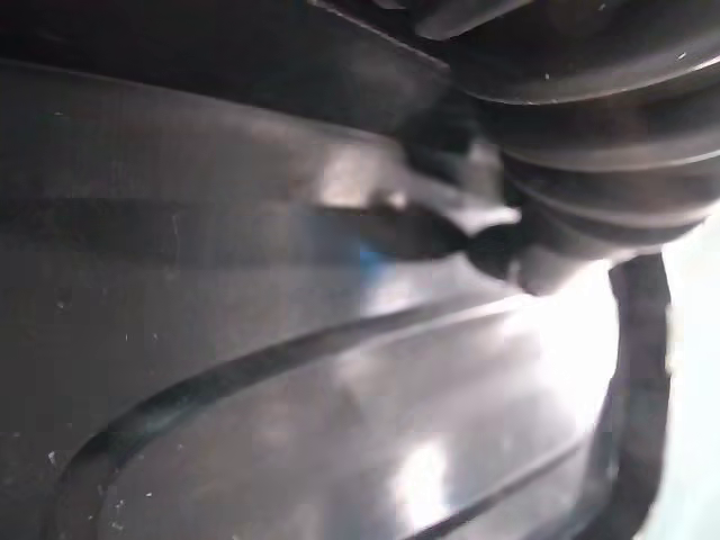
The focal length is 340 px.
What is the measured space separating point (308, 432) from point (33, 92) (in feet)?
0.251

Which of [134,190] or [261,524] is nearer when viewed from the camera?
[134,190]

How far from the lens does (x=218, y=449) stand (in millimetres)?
68

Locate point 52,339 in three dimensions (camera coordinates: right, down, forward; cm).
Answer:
(-4.9, 0.9, 5.2)

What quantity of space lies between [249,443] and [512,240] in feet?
0.248

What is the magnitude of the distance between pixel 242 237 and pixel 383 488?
9.2cm

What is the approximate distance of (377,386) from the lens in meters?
0.086

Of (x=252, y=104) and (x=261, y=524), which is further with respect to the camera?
(x=261, y=524)

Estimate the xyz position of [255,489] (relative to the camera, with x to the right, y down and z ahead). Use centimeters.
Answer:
(-2.6, 4.7, 7.6)

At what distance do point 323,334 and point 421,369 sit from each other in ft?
0.117

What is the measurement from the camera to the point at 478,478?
0.135m

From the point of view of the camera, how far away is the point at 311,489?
0.302 feet

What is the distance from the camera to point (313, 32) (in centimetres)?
6.4

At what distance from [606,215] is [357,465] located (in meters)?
0.088

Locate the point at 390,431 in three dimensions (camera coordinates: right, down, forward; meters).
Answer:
(0.006, 0.044, 0.099)

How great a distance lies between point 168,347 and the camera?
0.061m

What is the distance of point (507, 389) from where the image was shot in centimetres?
13.2

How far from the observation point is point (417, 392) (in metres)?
0.100

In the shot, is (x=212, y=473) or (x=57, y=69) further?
(x=212, y=473)

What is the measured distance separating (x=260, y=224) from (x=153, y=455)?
46mm

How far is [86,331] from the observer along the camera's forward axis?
0.054m

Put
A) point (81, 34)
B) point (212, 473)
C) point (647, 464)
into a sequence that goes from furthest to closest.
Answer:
1. point (647, 464)
2. point (212, 473)
3. point (81, 34)

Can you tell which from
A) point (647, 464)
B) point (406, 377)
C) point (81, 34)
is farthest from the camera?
point (647, 464)
